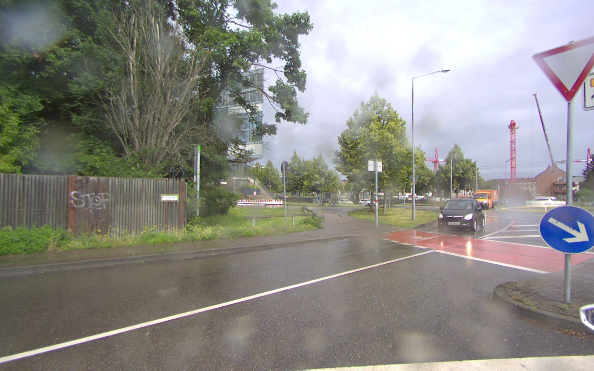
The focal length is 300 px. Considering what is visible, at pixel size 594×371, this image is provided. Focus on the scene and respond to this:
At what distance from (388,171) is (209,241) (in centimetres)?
2045

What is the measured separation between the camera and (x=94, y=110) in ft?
37.6

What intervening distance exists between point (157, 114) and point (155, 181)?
2.41 m

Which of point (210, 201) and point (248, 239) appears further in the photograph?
point (210, 201)

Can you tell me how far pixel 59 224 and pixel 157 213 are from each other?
2.64 m

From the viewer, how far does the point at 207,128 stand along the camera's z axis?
14285 millimetres

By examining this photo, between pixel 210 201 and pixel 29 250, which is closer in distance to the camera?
pixel 29 250

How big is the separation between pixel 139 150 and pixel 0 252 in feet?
15.3

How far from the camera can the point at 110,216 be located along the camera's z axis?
958cm

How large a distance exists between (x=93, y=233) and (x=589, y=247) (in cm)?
1129

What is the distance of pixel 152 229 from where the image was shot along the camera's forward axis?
10.1 m

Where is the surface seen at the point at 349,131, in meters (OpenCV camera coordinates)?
(5.66, -6.02, 34.10)

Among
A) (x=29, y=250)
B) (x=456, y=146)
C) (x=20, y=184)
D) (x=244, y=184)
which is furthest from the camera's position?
(x=456, y=146)

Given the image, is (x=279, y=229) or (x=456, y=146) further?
(x=456, y=146)

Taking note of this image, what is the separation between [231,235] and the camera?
1123 centimetres

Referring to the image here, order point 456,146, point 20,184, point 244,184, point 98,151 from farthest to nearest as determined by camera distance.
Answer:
point 456,146 > point 244,184 > point 98,151 > point 20,184

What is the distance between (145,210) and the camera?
1021 centimetres

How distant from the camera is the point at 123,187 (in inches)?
387

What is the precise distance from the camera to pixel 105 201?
9.53 metres

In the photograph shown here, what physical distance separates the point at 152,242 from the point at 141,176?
221 centimetres

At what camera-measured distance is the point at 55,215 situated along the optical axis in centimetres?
884

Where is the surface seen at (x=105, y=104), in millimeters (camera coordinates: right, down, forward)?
(-8103, -3336, 12710)

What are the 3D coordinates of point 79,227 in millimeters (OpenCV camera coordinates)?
(-6517, 1136, 9050)
